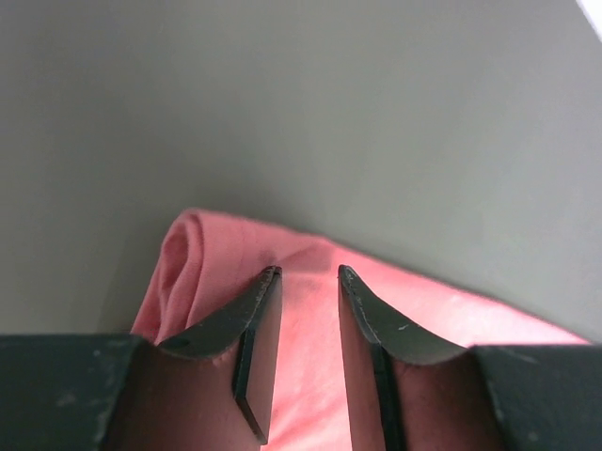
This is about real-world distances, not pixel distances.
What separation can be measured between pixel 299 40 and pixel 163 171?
2.80 inches

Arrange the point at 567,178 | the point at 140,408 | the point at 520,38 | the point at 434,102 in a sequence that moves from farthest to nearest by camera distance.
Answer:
the point at 567,178 → the point at 520,38 → the point at 434,102 → the point at 140,408

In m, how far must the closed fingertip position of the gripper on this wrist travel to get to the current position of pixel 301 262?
0.008

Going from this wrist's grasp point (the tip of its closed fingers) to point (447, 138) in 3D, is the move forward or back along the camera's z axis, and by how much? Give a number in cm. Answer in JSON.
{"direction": "forward", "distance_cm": 4.0}

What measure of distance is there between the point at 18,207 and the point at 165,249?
4.3cm

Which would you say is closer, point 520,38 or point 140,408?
point 140,408

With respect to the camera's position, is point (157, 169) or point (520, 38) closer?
point (157, 169)

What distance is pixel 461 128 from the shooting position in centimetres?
19.3

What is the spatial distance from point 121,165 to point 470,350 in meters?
0.117

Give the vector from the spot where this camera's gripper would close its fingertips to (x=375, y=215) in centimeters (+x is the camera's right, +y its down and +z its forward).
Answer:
(3.3, -2.4, 2.7)

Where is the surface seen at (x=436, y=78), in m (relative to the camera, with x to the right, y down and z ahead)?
(0.064, -0.072, 0.178)

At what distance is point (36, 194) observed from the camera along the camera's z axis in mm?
108

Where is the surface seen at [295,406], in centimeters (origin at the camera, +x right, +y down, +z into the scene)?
(-0.5, 8.2, 16.6)

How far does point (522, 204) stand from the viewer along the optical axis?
0.238 m

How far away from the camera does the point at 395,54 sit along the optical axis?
0.533ft

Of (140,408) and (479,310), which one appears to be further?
(479,310)

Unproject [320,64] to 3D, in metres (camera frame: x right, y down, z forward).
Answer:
(0.006, -0.064, 0.145)

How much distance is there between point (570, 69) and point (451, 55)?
112 millimetres

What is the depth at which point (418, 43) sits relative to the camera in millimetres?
167

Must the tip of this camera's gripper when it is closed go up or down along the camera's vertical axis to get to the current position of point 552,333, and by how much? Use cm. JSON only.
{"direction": "down", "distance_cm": 6.5}

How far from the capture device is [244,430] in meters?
0.072

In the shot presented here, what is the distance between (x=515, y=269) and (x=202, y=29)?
0.239m

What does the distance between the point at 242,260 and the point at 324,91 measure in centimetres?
7.5

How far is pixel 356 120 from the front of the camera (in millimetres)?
159

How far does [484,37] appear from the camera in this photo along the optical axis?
188 mm

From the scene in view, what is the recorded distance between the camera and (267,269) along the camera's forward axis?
138mm

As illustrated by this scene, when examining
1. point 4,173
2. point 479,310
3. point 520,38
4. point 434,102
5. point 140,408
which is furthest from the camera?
point 479,310
